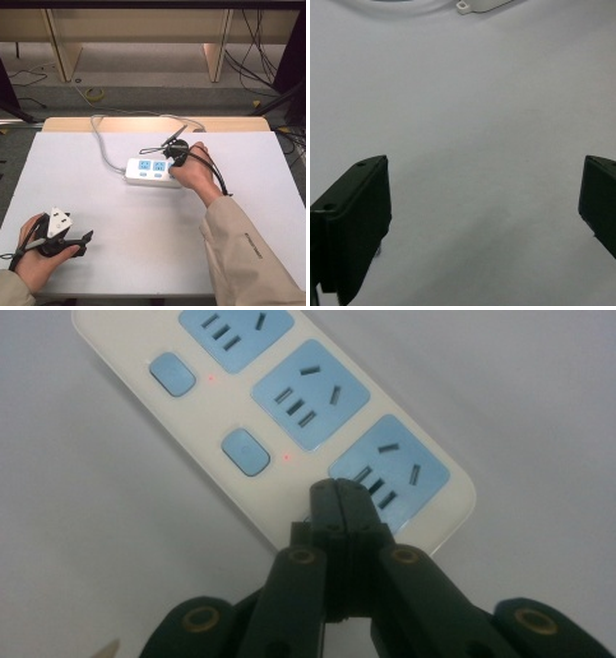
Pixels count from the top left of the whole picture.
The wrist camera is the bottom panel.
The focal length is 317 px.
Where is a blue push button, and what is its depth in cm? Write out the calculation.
Location: (246, 452)
Opposite edges: (227, 434), (261, 468)
Span in the image = √((261 - 227)² + (468 - 434)²) = 48 px
Real span ≈ 1.8 cm
Depth = focal length × real span / span in the image = 317 × 1.8 / 48 = 11.9 cm
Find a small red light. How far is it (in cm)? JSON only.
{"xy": [286, 457], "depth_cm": 11.8}
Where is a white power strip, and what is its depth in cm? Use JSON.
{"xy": [218, 419], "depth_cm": 11.9}
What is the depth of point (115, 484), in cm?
14.3
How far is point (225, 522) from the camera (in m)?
0.143
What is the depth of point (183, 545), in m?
0.140
